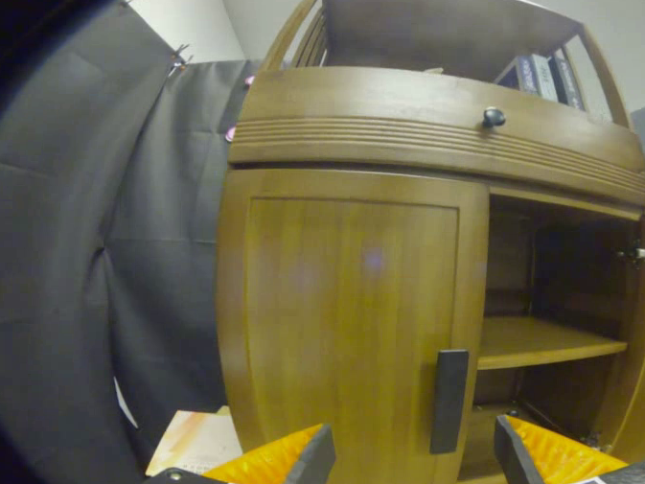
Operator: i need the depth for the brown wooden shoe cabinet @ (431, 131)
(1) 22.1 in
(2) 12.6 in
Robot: 2
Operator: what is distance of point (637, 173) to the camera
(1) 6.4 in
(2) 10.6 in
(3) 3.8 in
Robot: 2
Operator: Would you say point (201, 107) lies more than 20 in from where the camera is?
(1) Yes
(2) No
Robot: 1
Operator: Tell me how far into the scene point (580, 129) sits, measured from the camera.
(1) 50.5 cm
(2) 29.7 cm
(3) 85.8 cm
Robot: 2
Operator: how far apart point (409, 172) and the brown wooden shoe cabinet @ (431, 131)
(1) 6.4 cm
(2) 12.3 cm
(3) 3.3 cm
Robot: 1
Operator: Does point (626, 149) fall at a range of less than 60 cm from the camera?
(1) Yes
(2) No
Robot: 1
